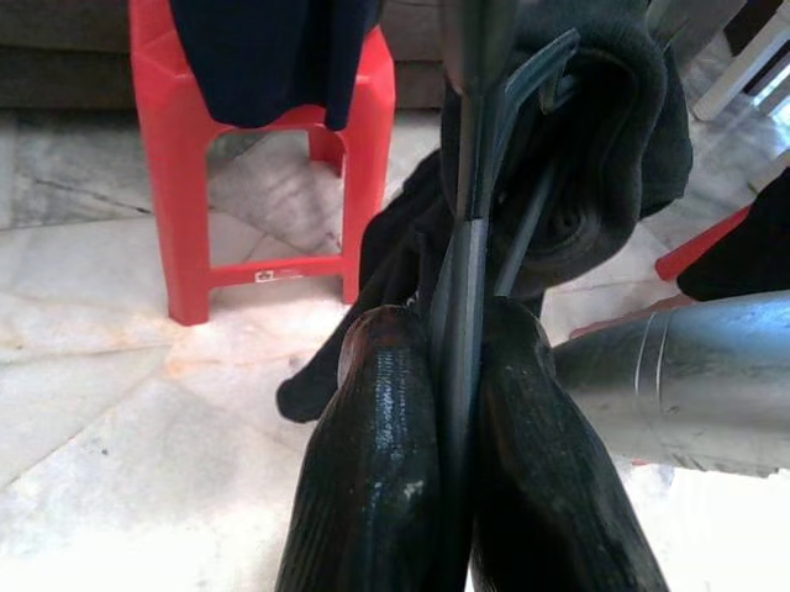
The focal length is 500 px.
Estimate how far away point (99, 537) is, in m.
0.61
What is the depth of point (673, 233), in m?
1.15
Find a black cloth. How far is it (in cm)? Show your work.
Pixel: (264, 58)
Edges: (190, 64), (357, 64)
Apparent size = 357 - 190 = 167 px
Physical size ~ 15.0 cm
Distance from the camera = focal length * physical size / apparent size = 500 * 15.0 / 167 = 44.9 cm
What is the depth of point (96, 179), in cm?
87.1
